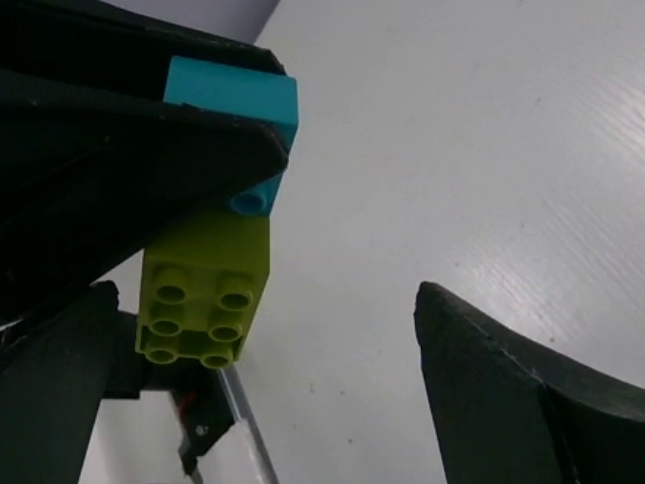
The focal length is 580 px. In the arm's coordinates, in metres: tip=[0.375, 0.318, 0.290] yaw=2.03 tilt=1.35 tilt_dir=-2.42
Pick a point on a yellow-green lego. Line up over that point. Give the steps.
Yellow-green lego: pixel (207, 269)
Going straight down, the gripper lands at: (265, 293)
Offset right in the picture: about -0.001 m
Offset up in the picture: about 0.004 m
Picture right, in the arm's axes = (cos(yaw), sin(yaw)) = (cos(2.03), sin(2.03)) = (-0.443, 0.896)
Picture up, in the arm's axes = (-sin(yaw), cos(yaw)) = (-0.896, -0.443)
Move = offset right * picture right + offset up * picture up = -0.001 * (-0.443, 0.896) + 0.004 * (-0.896, -0.443) = (-0.003, -0.003) m
New position = tip + move = (0.375, 0.318) + (-0.003, -0.003) = (0.372, 0.315) m
Distance to move = sqrt((-0.003)^2 + (-0.003)^2) = 0.004 m
Lined up already (within 0.02 m)? 0.004 < 0.02, so yes
